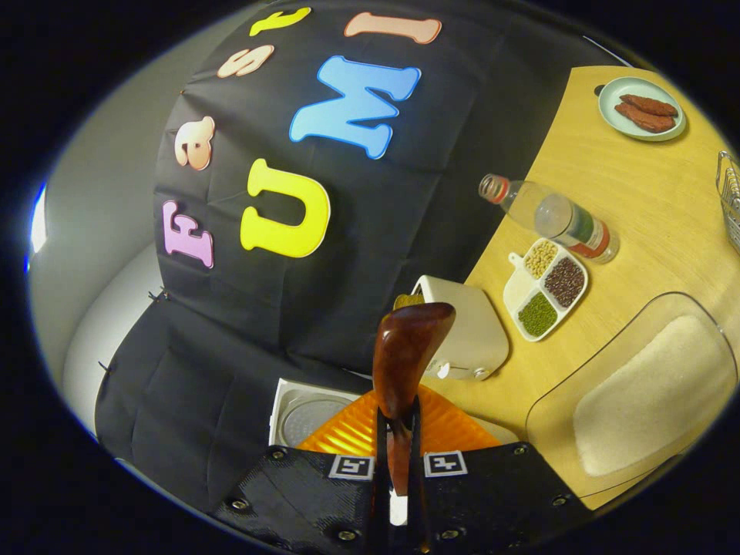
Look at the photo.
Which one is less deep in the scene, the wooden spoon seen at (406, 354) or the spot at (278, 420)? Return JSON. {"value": "wooden spoon seen at (406, 354)"}
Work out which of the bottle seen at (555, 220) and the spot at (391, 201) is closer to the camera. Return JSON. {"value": "bottle seen at (555, 220)"}
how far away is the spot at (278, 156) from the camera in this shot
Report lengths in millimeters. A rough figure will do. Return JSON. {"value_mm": 639}
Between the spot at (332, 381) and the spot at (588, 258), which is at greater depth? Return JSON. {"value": "spot at (332, 381)"}
